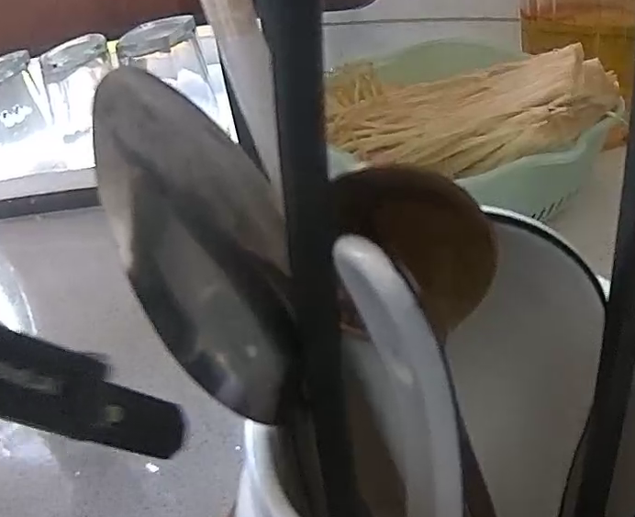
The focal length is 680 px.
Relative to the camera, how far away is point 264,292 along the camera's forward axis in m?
0.084

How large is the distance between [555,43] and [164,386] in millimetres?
278

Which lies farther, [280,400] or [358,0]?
[358,0]

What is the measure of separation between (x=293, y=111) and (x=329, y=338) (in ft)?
0.091

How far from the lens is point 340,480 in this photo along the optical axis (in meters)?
0.089

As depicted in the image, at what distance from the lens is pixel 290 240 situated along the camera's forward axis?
0.081 meters

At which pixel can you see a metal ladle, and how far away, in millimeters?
[189,270], 83 millimeters

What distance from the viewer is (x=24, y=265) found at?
39.1 cm

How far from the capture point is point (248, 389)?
8.5cm

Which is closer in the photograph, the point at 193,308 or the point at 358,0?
the point at 193,308

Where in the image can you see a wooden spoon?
(428, 242)

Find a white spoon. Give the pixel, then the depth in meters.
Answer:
(409, 389), 0.082 meters

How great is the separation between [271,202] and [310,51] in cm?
2.2

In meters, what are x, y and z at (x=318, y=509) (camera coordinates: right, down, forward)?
(-0.001, 0.036, 0.095)

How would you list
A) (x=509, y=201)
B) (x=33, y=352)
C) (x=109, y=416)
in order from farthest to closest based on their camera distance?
(x=509, y=201), (x=109, y=416), (x=33, y=352)

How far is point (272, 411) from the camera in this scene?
86 mm

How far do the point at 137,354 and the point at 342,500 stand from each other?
23.5cm

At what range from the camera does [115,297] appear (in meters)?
0.346

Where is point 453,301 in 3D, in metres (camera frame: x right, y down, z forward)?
(0.020, 0.006, 0.097)

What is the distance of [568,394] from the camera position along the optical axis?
10.4 cm
